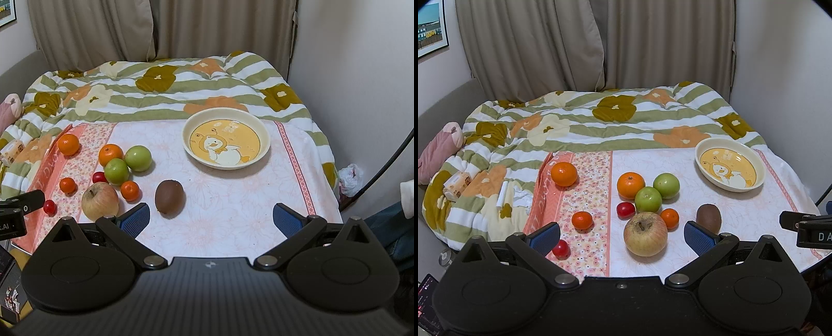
<question>Any idea how far the pink cloth near column 220, row 207 is from the desk near column 233, row 207?
A: 1.1 centimeters B: 2.4 centimeters</question>
<answer>B</answer>
<question>How far is the brown kiwi near column 169, row 197 from where the picture was taken?
A: 49.1 centimeters B: 32.1 centimeters C: 75.1 centimeters D: 21.0 centimeters</question>
<answer>B</answer>
<question>Tell me the distance between the duck bowl near column 227, row 139 and point column 313, row 13.
A: 115.3 centimeters B: 228.7 centimeters</question>
<answer>A</answer>
<question>Guess how far the cream duck-print bowl near column 264, row 144 is from the lens.
A: 19.4 centimeters B: 203.0 centimeters C: 92.8 centimeters D: 42.4 centimeters</question>
<answer>D</answer>
<question>Would you say the pink cloth near column 220, row 207 is behind the apple near column 99, row 200, depth-wise, from the camera's view?
A: Yes B: No</question>
<answer>A</answer>
<question>If you stretched a string from the brown kiwi near column 169, row 197 straight to the cream duck-print bowl near column 264, row 144, how long would it be?
A: 23.8 centimeters B: 12.2 centimeters</question>
<answer>A</answer>
<question>Measure how far point column 54, row 181 and the apple near column 99, row 200 are from each other.
A: 22.7 centimeters B: 32.9 centimeters</question>
<answer>A</answer>
